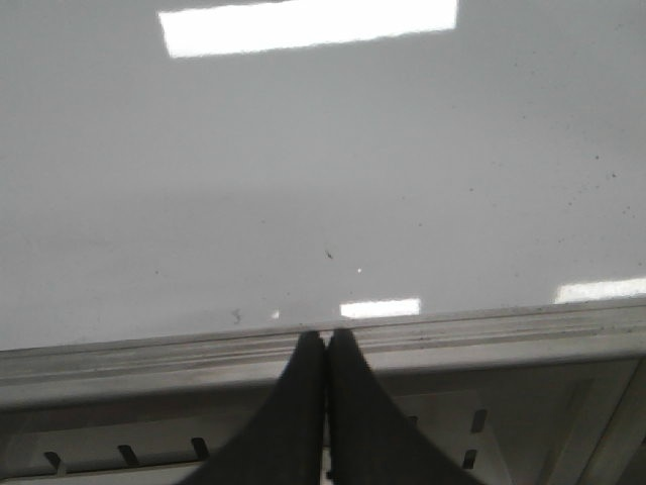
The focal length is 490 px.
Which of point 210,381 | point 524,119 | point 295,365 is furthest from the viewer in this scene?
point 524,119

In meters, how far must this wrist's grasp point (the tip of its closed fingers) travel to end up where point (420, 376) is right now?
0.069

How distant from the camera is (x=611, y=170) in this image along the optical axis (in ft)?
0.617

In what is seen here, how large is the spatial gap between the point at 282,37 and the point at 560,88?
4.34 inches

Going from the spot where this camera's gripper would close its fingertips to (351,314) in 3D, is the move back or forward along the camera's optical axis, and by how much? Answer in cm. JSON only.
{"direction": "forward", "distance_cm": 6.4}

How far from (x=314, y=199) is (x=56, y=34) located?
4.50 inches

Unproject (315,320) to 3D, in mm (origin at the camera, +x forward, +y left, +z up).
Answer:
(182, 4, -33)

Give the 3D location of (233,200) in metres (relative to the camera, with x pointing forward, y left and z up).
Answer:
(0.186, 0.035, 0.012)

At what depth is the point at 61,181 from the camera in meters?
0.184

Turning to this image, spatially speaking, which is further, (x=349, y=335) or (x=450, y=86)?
(x=450, y=86)

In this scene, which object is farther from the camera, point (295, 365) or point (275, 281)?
point (275, 281)

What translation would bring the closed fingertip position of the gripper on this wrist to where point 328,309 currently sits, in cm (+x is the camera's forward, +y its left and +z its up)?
(6.6, 0.0, 0.3)

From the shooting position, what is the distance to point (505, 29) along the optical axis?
19.5 centimetres

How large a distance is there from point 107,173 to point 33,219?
0.031 m

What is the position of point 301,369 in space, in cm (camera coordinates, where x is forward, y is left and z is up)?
(9.2, 0.5, -2.6)

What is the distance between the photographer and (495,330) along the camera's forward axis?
176mm

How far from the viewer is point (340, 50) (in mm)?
191

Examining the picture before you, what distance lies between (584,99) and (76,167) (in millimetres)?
194

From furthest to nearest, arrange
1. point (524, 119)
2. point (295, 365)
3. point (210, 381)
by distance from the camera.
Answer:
point (524, 119)
point (210, 381)
point (295, 365)

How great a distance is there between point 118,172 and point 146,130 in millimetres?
19

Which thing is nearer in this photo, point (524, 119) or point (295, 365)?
point (295, 365)

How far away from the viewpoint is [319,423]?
0.077m

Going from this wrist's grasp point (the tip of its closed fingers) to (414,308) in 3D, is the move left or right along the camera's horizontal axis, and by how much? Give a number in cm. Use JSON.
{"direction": "right", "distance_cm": 3.2}

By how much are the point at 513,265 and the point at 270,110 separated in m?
0.108

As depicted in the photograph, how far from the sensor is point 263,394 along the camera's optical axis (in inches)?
6.98

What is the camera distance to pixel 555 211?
0.188m

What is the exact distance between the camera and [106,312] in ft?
0.595
